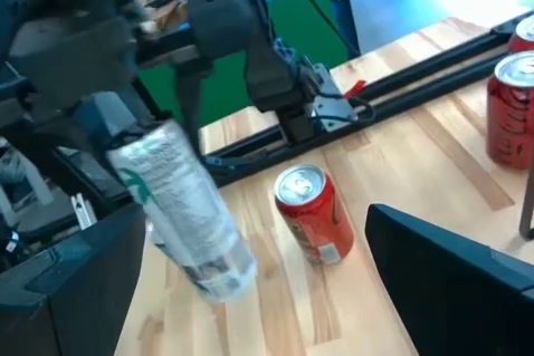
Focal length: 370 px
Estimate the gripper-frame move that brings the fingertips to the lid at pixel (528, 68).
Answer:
0.276m right, 0.018m up, 0.262m forward
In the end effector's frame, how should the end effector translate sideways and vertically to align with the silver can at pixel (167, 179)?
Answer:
0.054m left, 0.042m down
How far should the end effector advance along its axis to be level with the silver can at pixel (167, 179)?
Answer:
0.131m
